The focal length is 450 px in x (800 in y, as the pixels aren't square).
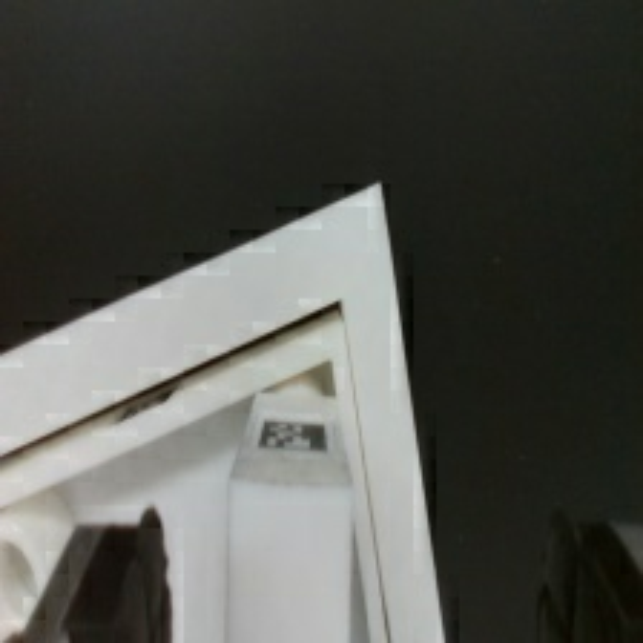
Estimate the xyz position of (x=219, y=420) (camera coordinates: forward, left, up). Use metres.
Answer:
(0.196, 0.046, -0.025)

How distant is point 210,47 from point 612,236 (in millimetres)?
181

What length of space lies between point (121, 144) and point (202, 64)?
3.9 centimetres

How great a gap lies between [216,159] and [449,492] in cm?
13.1

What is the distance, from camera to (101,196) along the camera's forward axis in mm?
192

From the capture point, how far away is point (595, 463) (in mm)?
205

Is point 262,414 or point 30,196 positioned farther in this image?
point 30,196

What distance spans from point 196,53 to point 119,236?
2.15 inches

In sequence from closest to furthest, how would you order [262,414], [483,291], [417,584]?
1. [262,414]
2. [417,584]
3. [483,291]

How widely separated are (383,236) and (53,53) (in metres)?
0.143

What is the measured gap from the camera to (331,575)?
10.8 cm

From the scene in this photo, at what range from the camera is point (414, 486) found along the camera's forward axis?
0.173 meters

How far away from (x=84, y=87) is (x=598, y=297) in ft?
0.745

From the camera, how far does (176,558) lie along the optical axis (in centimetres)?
19.8

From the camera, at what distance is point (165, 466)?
196 mm

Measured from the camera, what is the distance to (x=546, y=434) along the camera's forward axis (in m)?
0.204

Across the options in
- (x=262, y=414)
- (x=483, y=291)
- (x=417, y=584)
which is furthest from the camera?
(x=483, y=291)

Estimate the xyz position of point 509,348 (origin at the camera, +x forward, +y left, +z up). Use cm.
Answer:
(20.1, -8.1, -0.8)

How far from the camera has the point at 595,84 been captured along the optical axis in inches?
7.77

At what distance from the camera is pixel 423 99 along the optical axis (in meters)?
0.195

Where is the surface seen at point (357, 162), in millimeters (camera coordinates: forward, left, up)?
(195, -13, 37)

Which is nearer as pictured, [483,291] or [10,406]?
[10,406]

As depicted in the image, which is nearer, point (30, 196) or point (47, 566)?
point (47, 566)
